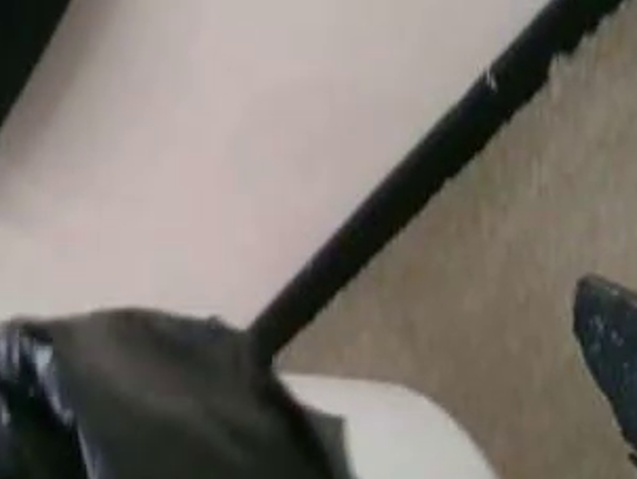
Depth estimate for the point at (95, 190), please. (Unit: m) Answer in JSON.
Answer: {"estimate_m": 0.658}
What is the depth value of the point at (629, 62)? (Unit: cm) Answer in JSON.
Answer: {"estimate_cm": 65.6}
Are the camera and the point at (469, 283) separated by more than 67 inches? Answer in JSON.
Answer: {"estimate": false}
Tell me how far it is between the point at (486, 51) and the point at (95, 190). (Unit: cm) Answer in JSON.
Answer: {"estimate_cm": 38.5}
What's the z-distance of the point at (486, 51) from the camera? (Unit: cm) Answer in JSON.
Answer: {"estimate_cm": 68.4}
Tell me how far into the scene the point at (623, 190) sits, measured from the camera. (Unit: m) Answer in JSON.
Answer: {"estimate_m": 0.622}
